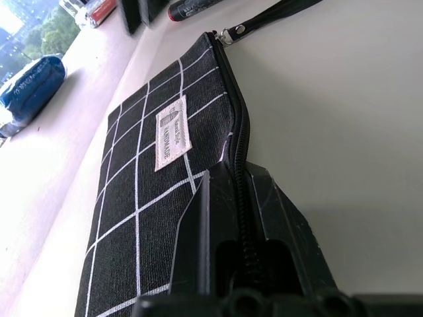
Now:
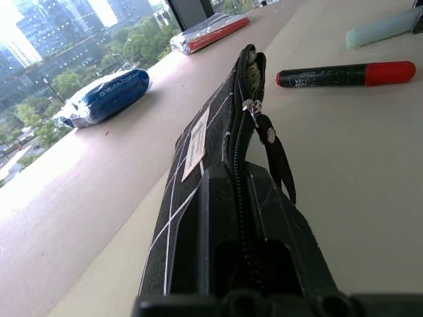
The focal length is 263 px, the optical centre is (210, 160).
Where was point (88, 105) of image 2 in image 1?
[7, 107]
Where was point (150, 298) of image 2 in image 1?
on the gripper
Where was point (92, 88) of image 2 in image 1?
[5, 89]
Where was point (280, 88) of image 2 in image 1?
[176, 23]
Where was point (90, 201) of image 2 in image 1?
[34, 188]
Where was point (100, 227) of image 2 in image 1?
[46, 203]
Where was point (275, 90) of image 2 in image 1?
[173, 27]
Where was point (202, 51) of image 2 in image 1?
[109, 19]
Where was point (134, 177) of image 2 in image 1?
[67, 151]
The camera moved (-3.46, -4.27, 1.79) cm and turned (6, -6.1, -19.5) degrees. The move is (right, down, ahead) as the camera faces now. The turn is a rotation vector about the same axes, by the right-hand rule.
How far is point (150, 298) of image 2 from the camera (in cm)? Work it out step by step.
Same point in image 1: it moves with the camera, so can't triangulate
Estimated depth ≈ 5.3 cm
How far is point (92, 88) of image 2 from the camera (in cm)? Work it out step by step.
Same point in image 1: (5, 89)
Lens distortion: too large to triangulate
Estimated depth ≈ 44.9 cm
